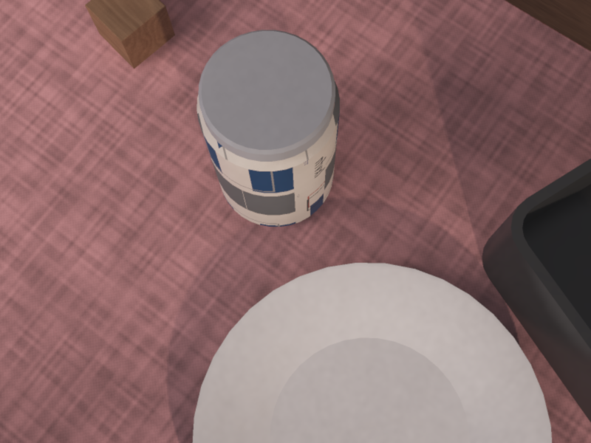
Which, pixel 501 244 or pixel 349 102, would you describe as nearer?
pixel 501 244

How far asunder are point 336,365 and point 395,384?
4.2 centimetres

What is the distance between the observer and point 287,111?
0.423 m

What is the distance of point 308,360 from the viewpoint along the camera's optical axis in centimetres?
52.1

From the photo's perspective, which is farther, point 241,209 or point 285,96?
point 241,209

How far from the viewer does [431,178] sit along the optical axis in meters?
0.561

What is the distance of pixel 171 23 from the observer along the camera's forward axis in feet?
1.904

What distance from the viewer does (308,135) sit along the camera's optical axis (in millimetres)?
418

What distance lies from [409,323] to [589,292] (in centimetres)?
13.0

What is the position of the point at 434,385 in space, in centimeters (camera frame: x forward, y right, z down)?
(51.5, 9.5, 11.2)

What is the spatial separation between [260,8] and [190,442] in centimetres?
33.7

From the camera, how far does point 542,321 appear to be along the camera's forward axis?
1.607ft

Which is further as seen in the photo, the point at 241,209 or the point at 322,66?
the point at 241,209

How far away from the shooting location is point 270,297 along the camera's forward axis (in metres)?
0.516

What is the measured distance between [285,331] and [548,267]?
0.193m

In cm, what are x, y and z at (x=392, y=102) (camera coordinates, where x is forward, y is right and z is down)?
(57.9, 7.5, -9.1)

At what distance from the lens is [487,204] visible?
555mm
